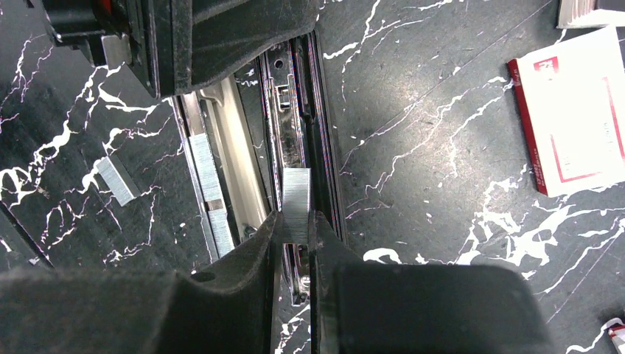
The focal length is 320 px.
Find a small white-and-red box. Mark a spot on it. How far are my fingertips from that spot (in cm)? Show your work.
Where the fingertips would meet: pixel (296, 218), depth ≈ 14.9 cm
Small white-and-red box: pixel (569, 75), depth ≈ 14.1 cm
Ahead = object depth - fingertip depth = 14.1 - 14.9 = -0.8 cm
Right of the fingertips ≈ 12.2 cm
Down from the fingertips ≈ -6.4 cm
Distance = √(ahead² + right² + down²) = √((-0.8)² + 12.2² + (-6.4)²) = 13.8 cm
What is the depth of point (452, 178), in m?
0.17
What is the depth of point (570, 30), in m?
0.15
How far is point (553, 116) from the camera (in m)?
0.15
